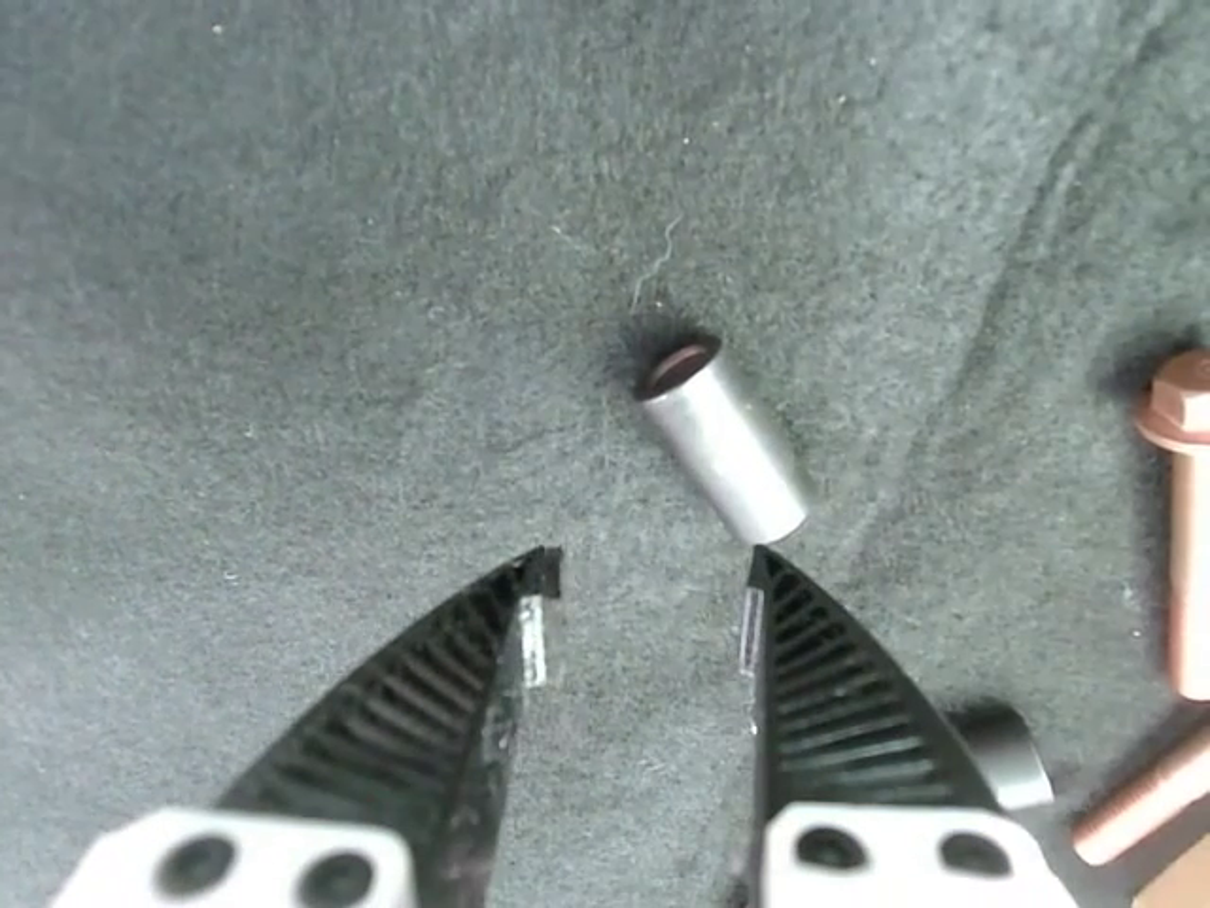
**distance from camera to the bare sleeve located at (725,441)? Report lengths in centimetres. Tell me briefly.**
Roughly 15 centimeters.

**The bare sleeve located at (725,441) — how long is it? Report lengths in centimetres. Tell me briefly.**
Looks like 4 centimeters.

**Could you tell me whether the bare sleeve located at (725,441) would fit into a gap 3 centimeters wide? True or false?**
true

